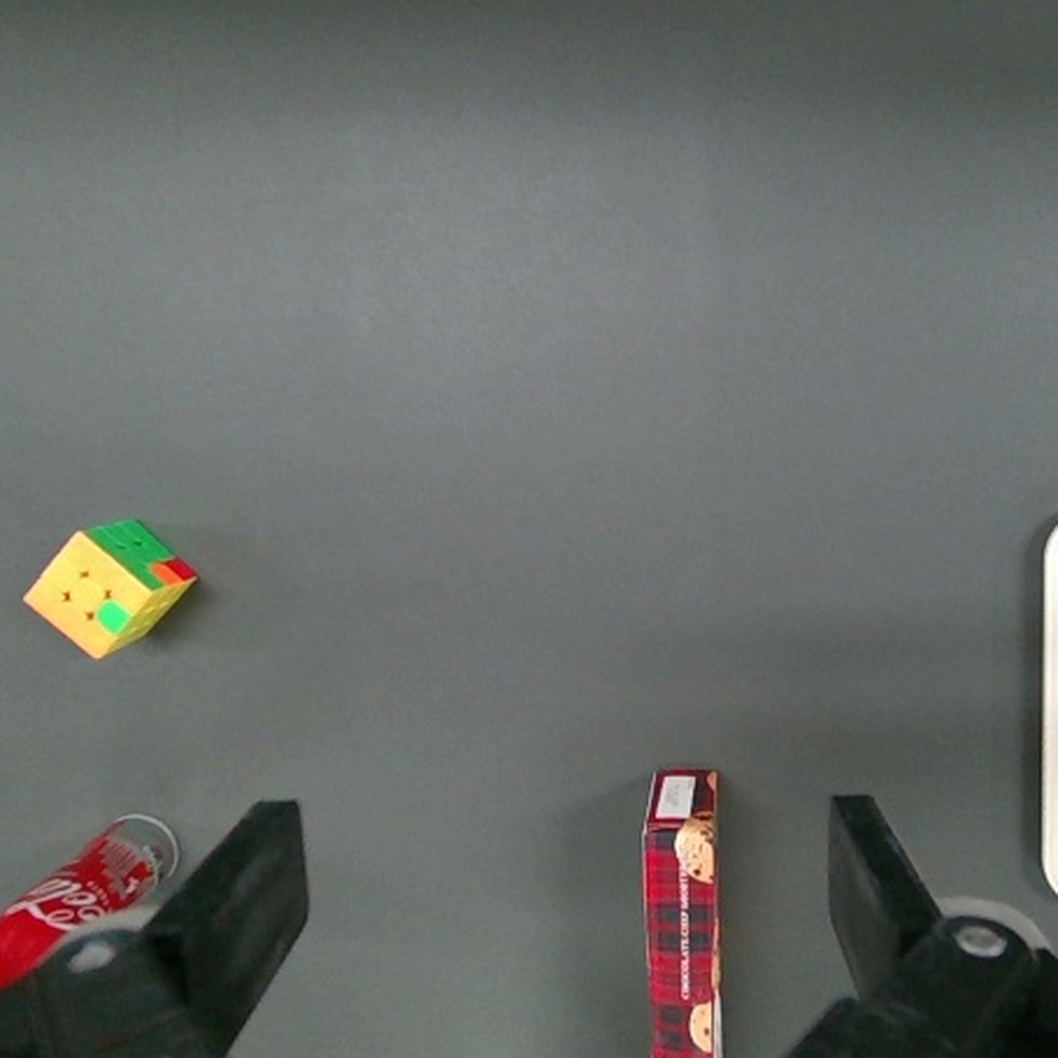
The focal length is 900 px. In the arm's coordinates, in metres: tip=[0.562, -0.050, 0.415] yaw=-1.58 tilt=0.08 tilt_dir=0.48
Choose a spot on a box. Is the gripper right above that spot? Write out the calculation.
Box: at (682, 924)
Where the gripper would land: (626, 531)
Error right in the picture ≈ 0.032 m
Error up in the picture ≈ -0.214 m
Picture right, in the arm's axes = (cos(yaw), sin(yaw)) = (cos(-1.58), sin(-1.58)) = (-0.009, -1.000)
Picture up, in the arm's axes = (-sin(yaw), cos(yaw)) = (1.000, -0.009)
Move = error right · picture right + error up · picture up = 0.032 · (-0.009, -1.000) + (-0.214) · (1.000, -0.009) = (-0.214, -0.030) m
Goal = tip + move = (0.562, -0.050) + (-0.214, -0.030) = (0.348, -0.080) m
Distance to move = √((-0.214)² + (-0.030)²) = 0.216 m
Lined up (within 0.02 m)? 0.216 ≥ 0.02, so no
